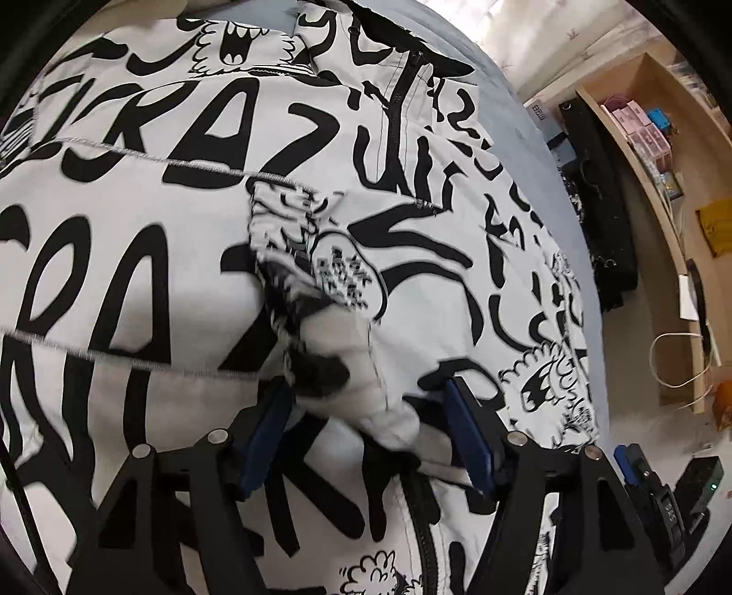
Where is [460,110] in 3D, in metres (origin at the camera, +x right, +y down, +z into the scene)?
(0.122, -0.254, 0.279)

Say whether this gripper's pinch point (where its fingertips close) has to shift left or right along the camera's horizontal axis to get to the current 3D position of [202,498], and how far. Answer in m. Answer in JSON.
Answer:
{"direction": "left", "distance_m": 0.037}

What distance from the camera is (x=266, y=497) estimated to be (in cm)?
9.4

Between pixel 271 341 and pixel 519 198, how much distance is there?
0.338m

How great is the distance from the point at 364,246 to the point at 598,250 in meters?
0.904

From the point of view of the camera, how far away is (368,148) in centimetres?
18.2

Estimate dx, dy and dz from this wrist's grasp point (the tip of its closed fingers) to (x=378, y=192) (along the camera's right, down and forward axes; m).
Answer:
(0.009, -0.111, 0.041)

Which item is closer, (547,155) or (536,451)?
(536,451)

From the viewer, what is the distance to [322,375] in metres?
0.100

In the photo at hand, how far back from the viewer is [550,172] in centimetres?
47.0

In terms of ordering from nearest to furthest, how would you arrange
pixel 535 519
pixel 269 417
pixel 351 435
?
pixel 535 519 → pixel 269 417 → pixel 351 435

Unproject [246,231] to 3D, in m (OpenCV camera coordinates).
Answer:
(-0.057, -0.038, 0.125)

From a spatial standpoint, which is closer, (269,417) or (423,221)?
(269,417)

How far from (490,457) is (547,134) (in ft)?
4.124

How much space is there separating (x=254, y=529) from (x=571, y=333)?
35.5 centimetres

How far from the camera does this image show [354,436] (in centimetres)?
12.0

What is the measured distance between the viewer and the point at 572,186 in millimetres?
725

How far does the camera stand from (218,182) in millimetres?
124

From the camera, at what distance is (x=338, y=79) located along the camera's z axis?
0.192 m

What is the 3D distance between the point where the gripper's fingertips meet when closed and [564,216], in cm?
54.3

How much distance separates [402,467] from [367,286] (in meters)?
0.094

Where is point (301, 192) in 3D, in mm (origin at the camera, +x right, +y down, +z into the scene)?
(-35, -66, 145)

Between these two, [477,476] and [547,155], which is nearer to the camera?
[477,476]

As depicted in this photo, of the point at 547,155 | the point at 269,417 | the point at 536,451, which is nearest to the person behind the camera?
the point at 536,451

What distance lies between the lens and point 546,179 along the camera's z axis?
0.428m

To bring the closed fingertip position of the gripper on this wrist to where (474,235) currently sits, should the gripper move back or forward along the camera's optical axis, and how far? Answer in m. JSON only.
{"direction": "forward", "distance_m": 0.081}
